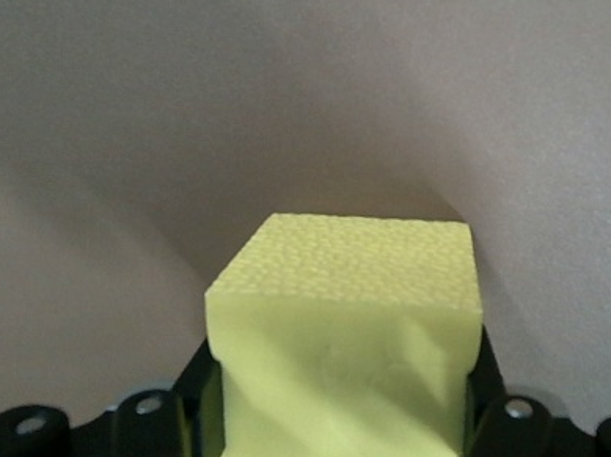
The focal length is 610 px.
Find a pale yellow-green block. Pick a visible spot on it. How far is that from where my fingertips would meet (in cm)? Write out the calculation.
Where the fingertips would meet: pixel (350, 371), depth ≈ 16.4 cm
Pale yellow-green block: pixel (343, 319), depth ≈ 12.6 cm
Ahead = object depth - fingertip depth = 12.6 - 16.4 = -3.8 cm
Right of the fingertips ≈ 0.1 cm
Down from the fingertips ≈ -2.5 cm
Total distance = √(ahead² + right² + down²) = √((-3.8)² + 0.1² + (-2.5)²) = 4.5 cm
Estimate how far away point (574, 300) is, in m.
0.18
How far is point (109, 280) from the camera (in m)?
0.19
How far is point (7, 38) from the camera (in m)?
0.18
